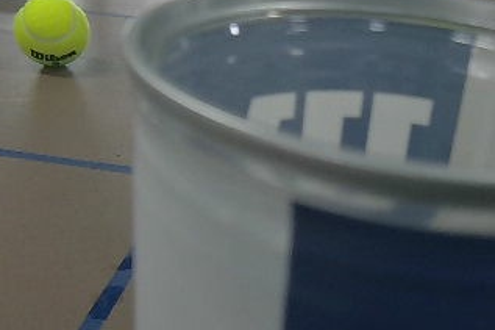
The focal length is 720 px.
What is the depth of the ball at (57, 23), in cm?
66.9
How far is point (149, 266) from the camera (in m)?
0.155
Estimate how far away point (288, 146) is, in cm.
12.3
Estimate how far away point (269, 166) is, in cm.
12.3
